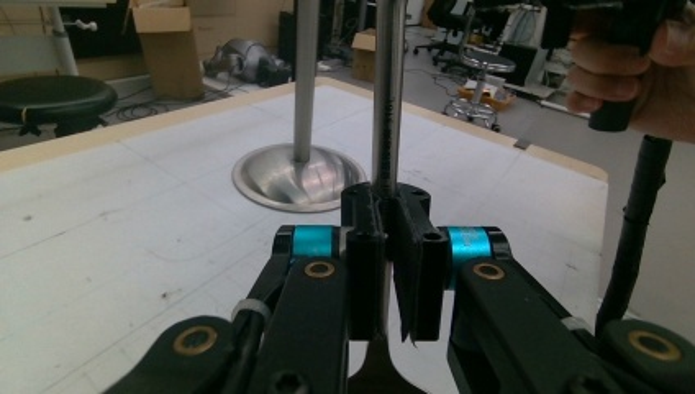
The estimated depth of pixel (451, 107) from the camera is 99.6 inches.
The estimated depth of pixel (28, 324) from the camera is 8.6 inches.
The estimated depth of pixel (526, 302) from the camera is 2.4 inches.
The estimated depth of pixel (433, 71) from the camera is 140.1 inches.
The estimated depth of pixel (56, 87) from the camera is 41.4 inches.
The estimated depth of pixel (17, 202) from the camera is 12.2 inches.
